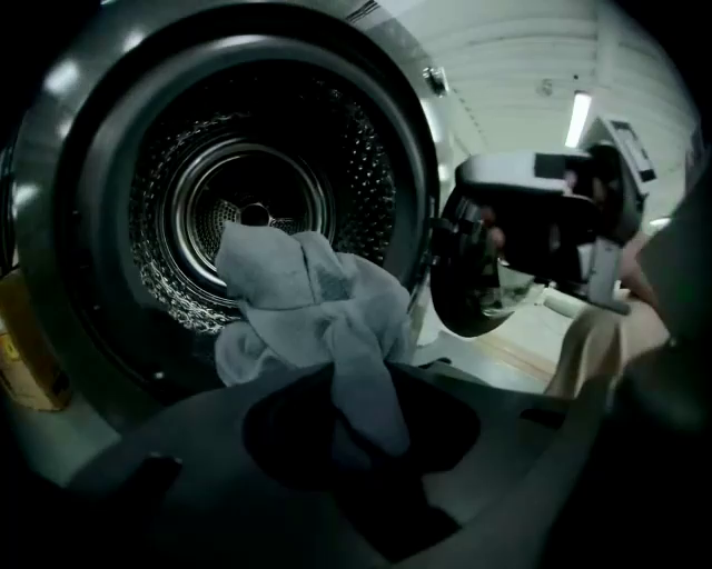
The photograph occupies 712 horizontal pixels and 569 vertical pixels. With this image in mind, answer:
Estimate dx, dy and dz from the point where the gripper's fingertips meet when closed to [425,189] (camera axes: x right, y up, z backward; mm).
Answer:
(109, 212, -142)

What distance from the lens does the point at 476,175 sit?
93 millimetres

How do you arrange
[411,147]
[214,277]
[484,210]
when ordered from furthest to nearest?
[214,277] → [411,147] → [484,210]

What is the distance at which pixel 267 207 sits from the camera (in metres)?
0.497

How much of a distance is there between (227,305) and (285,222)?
34.2cm

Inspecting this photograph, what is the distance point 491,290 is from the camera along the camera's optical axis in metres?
0.292

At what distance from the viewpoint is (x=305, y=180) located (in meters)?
0.528

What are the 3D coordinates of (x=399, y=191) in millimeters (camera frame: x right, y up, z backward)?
(78, 165, -276)

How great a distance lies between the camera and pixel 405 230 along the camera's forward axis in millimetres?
307

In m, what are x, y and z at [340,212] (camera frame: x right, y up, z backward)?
(-0.057, 0.261, -0.596)

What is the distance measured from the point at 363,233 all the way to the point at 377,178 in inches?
7.07

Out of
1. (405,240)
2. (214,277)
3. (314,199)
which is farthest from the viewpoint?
(314,199)

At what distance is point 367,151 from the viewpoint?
0.374m

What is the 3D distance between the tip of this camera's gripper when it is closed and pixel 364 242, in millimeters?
466

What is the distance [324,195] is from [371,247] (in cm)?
27.7

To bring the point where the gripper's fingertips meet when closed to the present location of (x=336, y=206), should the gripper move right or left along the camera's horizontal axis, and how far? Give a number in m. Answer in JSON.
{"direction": "left", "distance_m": 0.083}

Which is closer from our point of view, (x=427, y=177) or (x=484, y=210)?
(x=484, y=210)

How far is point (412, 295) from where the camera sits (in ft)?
1.080

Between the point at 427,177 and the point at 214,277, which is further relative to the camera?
the point at 214,277

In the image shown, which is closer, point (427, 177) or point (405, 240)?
point (427, 177)

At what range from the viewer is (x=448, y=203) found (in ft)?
0.877

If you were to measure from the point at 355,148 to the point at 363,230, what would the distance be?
0.248m

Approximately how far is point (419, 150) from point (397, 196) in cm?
8.9

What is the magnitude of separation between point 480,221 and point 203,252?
0.715 metres

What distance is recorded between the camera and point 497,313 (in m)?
0.357

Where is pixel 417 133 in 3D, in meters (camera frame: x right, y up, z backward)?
(0.093, 0.227, -0.197)
